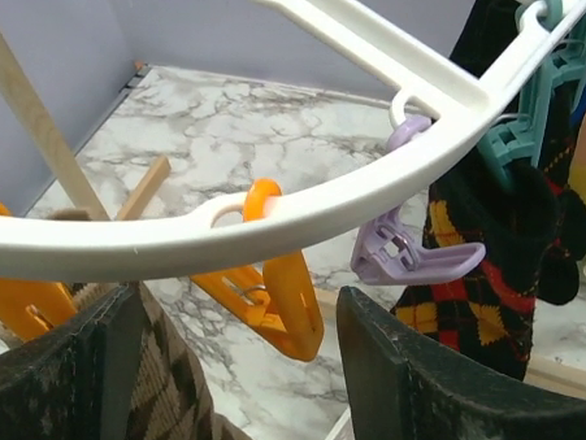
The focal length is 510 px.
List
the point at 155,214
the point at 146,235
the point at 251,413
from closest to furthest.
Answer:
the point at 146,235 < the point at 251,413 < the point at 155,214

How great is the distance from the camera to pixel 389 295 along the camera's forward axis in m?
0.543

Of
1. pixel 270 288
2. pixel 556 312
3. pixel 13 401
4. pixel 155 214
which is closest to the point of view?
pixel 13 401

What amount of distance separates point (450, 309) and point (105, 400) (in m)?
0.257

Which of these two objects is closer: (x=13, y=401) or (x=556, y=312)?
(x=13, y=401)

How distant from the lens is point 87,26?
750 millimetres

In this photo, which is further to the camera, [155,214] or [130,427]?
[155,214]

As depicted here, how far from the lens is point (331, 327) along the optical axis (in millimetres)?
524

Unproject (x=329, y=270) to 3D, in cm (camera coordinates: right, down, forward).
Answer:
(4.0, 5.6, 56.8)

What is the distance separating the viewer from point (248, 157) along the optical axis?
2.247 feet

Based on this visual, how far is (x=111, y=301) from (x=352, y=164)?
1.823 feet

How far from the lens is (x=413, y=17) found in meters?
0.629

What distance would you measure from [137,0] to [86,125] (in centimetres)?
20.5

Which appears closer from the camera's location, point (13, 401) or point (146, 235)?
point (13, 401)

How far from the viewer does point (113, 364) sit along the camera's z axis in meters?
0.116

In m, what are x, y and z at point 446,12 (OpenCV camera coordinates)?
(0.177, -0.242, 0.610)

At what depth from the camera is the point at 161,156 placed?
0.672 metres

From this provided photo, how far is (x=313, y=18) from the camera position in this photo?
13.7cm

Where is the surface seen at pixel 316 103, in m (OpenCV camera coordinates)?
(0.032, -0.167, 0.738)

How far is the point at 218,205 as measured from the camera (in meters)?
0.104

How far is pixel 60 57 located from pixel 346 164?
1.440 ft

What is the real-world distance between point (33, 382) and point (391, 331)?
0.223 ft

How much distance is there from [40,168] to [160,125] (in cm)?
18.8
